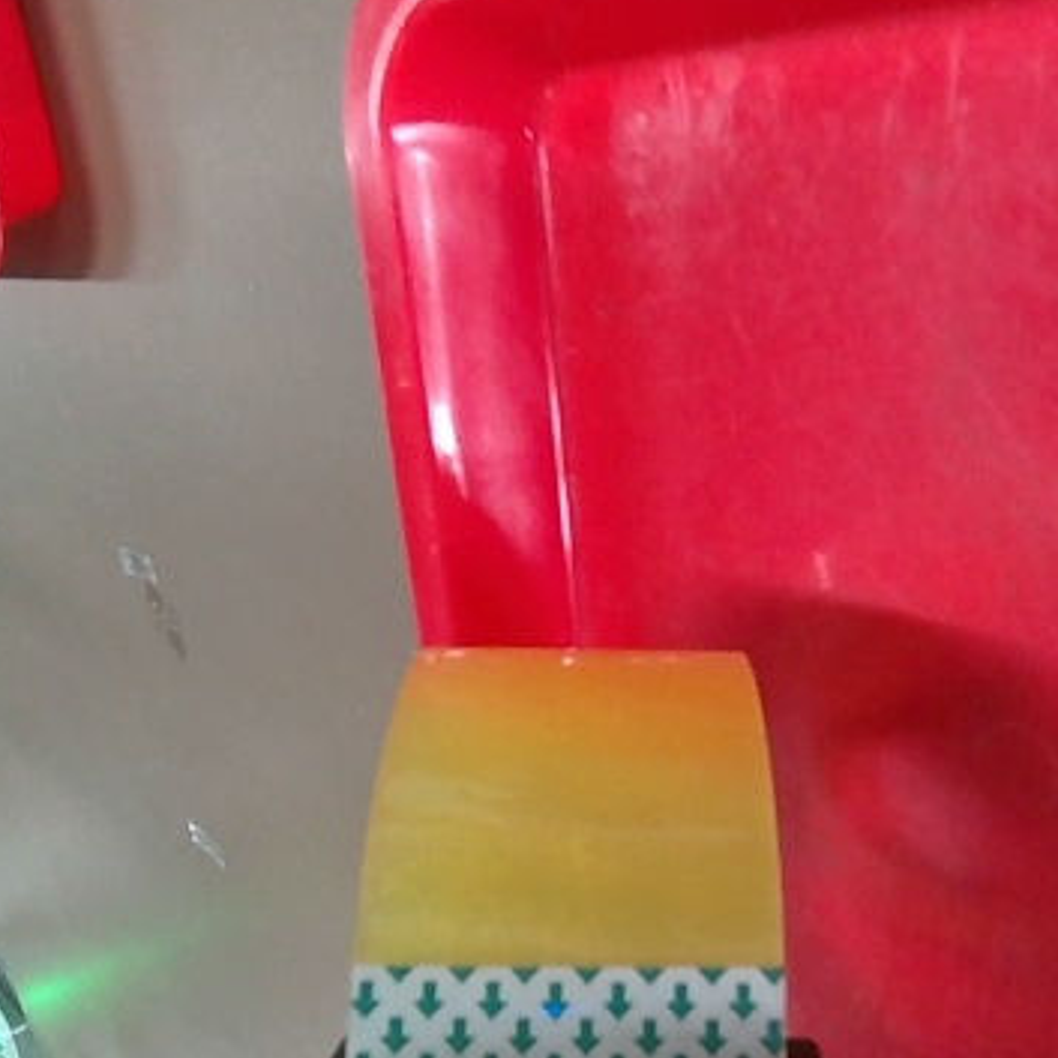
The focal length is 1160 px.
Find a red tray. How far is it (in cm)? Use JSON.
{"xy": [1053, 358], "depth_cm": 16.7}
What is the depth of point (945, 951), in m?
0.22
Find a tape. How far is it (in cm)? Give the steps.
Location: (567, 975)
Edge pixels: (352, 1022), (780, 1022)
Apparent size = 780 - 352 = 428 px
Real size ≈ 4.1 cm
Depth = focal length * real size / apparent size = 1160 * 4.1 / 428 = 11.1 cm
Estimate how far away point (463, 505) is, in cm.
24.3
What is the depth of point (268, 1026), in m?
0.54
